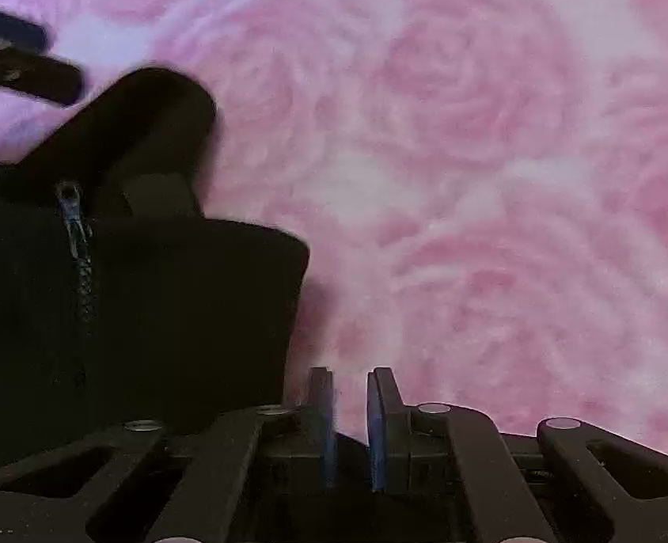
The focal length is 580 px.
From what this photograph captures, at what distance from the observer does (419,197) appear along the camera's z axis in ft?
0.734

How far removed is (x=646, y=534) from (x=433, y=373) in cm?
14.3

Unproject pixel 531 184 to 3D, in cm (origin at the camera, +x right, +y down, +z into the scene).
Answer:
(7.7, -3.3, 21.9)

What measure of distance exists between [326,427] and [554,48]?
0.216 m

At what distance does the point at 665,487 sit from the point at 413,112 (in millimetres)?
196

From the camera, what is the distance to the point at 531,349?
196mm

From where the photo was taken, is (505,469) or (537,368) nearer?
(505,469)

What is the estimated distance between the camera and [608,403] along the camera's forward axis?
184 millimetres

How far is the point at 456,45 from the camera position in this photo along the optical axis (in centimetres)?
24.9

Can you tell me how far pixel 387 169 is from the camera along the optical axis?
23.0 cm

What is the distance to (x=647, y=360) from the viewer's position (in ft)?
0.614

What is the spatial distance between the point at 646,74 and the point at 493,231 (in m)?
0.111

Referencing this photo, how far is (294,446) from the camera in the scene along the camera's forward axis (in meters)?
0.093

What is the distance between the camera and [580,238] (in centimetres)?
20.8

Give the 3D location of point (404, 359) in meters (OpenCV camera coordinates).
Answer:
(0.024, 0.031, 0.202)

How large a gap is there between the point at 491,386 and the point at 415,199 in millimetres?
77

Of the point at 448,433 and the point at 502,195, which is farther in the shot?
the point at 502,195

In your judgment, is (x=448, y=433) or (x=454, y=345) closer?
(x=448, y=433)

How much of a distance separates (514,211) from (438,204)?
1.14 inches

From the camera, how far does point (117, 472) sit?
0.074 meters

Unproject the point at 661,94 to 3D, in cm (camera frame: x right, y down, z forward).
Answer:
(14.6, -7.7, 22.5)
